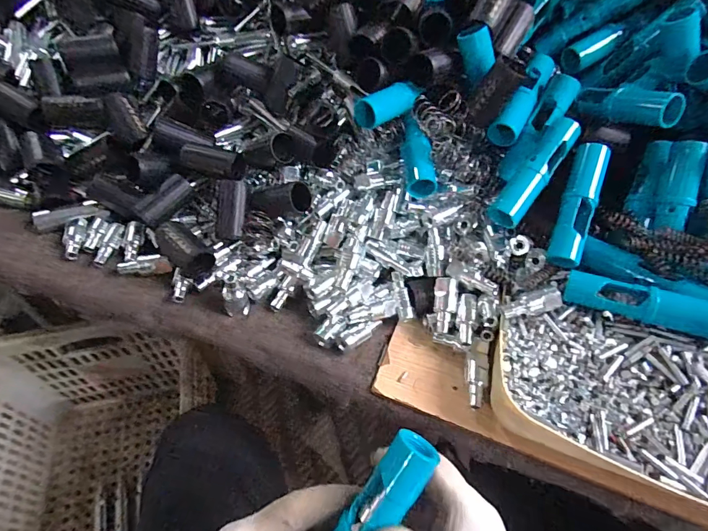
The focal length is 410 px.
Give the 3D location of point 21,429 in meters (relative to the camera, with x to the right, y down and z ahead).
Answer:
(-0.646, 0.320, 0.811)

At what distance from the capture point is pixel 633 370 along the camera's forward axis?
0.34 meters

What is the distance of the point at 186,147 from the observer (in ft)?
1.52

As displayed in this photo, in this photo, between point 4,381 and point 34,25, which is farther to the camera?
point 4,381

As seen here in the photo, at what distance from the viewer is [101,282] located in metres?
0.44

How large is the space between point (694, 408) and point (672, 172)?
0.728 ft

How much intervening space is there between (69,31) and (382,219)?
0.55m

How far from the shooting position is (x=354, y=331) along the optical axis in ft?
1.30

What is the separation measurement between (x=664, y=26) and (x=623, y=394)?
372mm

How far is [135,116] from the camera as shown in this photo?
0.52m

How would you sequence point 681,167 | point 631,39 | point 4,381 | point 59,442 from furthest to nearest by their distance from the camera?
1. point 59,442
2. point 4,381
3. point 631,39
4. point 681,167

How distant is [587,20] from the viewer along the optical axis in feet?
1.61

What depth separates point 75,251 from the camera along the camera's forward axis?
0.45 meters

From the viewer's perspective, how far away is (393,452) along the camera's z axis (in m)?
0.24

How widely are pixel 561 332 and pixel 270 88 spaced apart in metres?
0.42

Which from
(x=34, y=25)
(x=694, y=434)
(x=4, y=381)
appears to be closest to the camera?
(x=694, y=434)

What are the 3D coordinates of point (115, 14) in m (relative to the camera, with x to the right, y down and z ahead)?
(-0.336, -0.354, 0.585)

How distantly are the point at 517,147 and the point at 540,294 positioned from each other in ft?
0.54

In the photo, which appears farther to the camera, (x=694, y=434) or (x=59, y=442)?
(x=59, y=442)

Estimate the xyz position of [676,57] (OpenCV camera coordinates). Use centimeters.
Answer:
(33.3, -21.5, 41.6)

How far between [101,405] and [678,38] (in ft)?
3.76

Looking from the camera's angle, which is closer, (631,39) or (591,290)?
(591,290)

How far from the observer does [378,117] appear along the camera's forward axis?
1.366 feet
